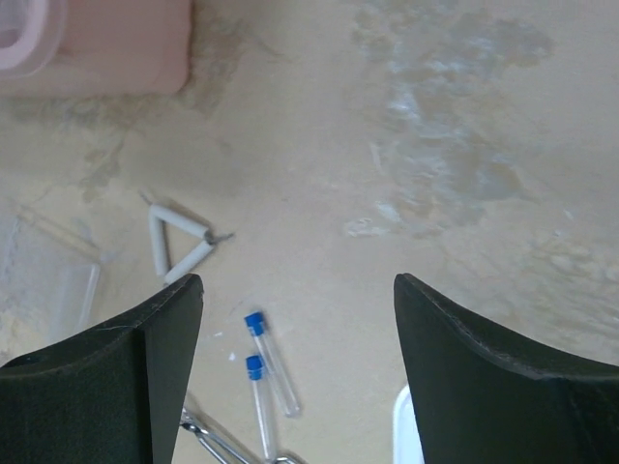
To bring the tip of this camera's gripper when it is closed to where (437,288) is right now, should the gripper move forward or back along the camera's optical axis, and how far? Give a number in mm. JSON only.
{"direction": "forward", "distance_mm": 131}

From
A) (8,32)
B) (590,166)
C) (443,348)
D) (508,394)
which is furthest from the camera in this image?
(8,32)

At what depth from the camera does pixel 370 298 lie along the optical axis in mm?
298

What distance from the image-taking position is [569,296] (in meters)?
0.253

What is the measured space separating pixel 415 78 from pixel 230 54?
0.485ft

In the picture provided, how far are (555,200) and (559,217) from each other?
0.011 m

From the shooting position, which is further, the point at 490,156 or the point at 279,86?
the point at 279,86

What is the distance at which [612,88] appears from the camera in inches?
9.51

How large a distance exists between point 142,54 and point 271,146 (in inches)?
4.26

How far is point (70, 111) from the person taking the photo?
40.2 cm

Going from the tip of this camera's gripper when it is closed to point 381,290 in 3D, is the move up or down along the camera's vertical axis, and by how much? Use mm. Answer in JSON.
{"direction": "down", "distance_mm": 23}

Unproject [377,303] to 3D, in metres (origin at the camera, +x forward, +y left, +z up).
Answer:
(0.296, -0.048, -0.050)

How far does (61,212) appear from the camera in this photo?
0.411 meters

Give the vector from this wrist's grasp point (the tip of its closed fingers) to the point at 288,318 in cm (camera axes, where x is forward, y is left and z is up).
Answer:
(17.3, 1.2, -4.9)

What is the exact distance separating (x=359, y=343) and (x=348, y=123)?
158 millimetres

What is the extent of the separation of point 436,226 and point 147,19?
9.48 inches

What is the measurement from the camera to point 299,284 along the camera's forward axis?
31.8 cm

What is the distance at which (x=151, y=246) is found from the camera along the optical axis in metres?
0.370

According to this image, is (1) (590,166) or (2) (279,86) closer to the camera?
(1) (590,166)

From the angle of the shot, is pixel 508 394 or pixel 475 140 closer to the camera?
pixel 508 394

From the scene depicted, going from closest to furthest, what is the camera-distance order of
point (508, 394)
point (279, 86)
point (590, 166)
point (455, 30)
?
point (508, 394) < point (590, 166) < point (455, 30) < point (279, 86)

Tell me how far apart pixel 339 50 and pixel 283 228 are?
0.134 metres

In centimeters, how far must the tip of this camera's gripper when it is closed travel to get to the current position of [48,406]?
9.7

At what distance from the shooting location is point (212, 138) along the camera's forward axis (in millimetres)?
342

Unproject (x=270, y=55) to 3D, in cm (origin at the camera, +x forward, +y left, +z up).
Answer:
(32.1, 3.0, 13.4)

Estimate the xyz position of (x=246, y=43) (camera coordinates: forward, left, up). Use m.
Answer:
(0.328, 0.050, 0.147)

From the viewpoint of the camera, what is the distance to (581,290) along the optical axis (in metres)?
0.250
